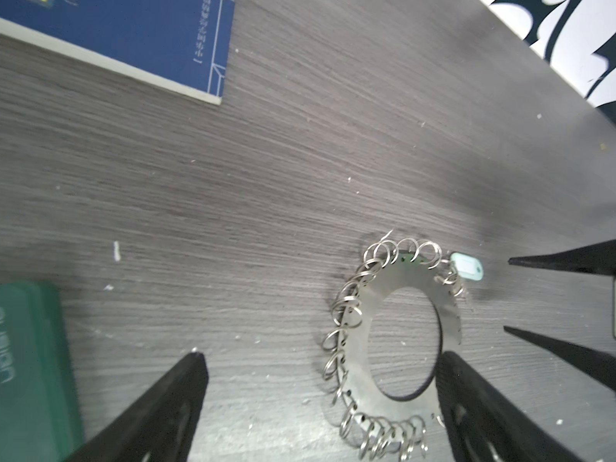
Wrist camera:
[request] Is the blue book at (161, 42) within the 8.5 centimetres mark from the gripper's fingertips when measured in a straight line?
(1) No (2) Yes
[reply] (1)
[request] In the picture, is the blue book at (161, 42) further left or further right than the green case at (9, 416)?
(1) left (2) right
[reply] (2)
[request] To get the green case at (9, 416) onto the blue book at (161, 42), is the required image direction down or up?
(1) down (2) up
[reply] (2)
